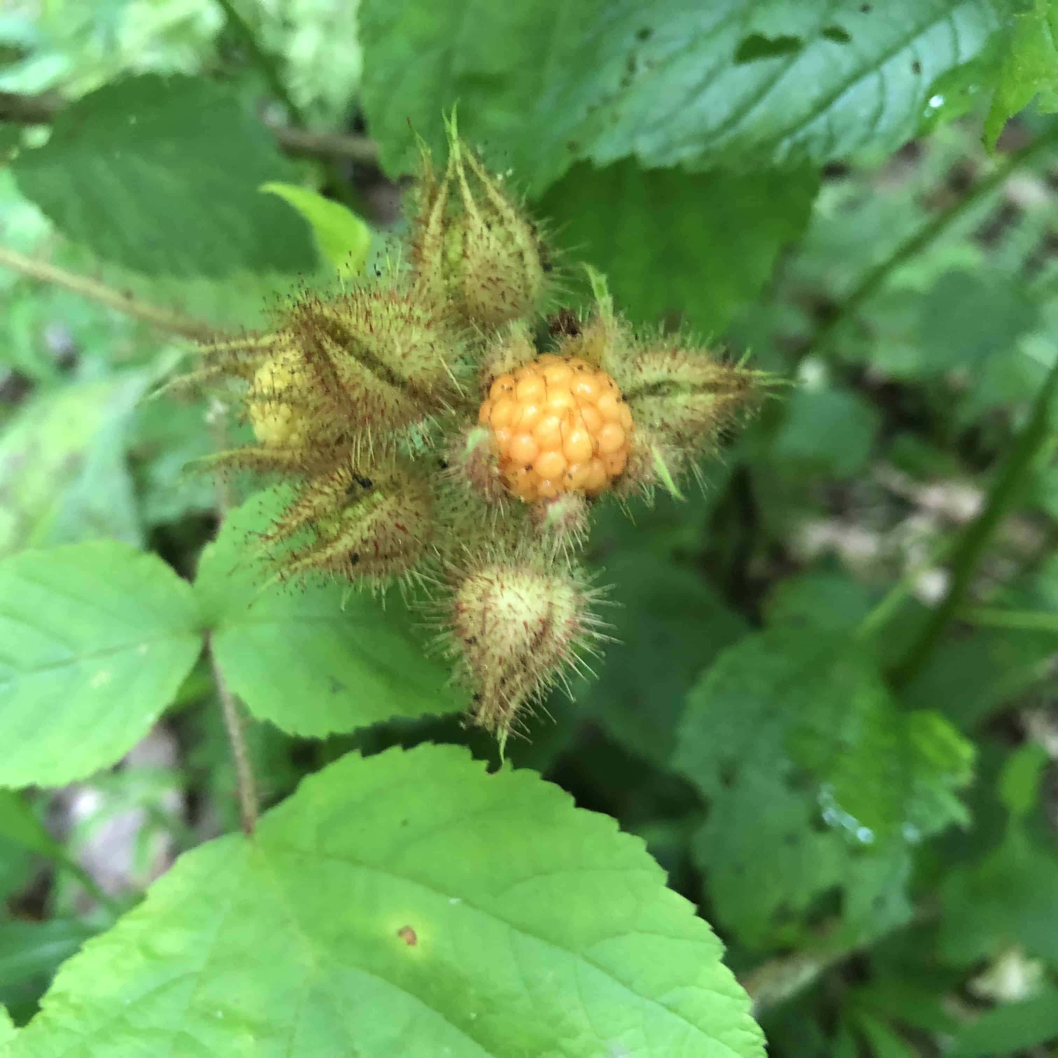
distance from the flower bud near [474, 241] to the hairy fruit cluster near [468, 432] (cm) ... 1.6
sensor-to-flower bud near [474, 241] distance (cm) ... 10.9
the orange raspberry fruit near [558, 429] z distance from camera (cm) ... 10.0
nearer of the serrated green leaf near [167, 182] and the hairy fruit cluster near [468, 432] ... hairy fruit cluster
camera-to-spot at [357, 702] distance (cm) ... 11.5
